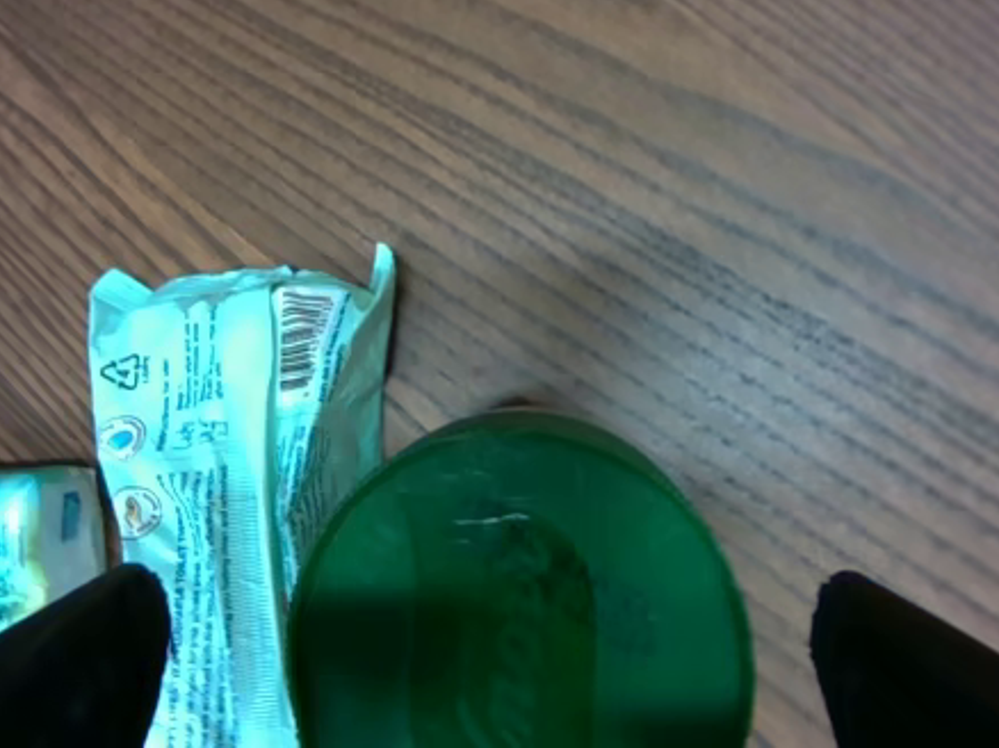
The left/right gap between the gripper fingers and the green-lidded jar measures three millimetres right.
